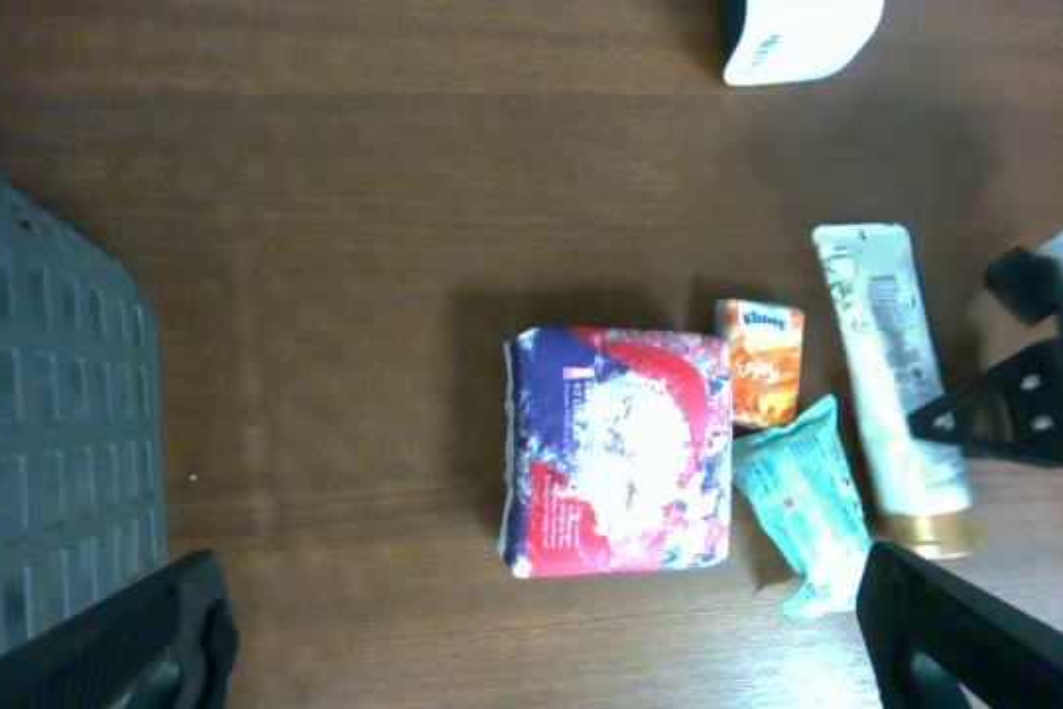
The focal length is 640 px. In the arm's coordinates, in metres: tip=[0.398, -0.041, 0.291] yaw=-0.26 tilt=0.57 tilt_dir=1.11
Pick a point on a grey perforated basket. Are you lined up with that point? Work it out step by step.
Grey perforated basket: pixel (42, 522)
Spot straight below the gripper: (485, 461)
Error right in the image ≈ -0.167 m
Error up in the image ≈ -0.014 m
Image right, in the arm's axes = (cos(yaw), sin(yaw)) = (cos(-0.26), sin(-0.26)) = (0.966, -0.257)
Image up, in the arm's axes = (-sin(yaw), cos(yaw)) = (0.257, 0.966)
Move = error right · image right + error up · image up = -0.167 · (0.966, -0.257) + (-0.014) · (0.257, 0.966) = (-0.165, 0.029) m
New position = tip + move = (0.398, -0.041) + (-0.165, 0.029) = (0.233, -0.012) m
Distance to move = √((-0.165)² + 0.029²) = 0.168 m
Lined up (within 0.02 m)? 0.168 ≥ 0.02, so no
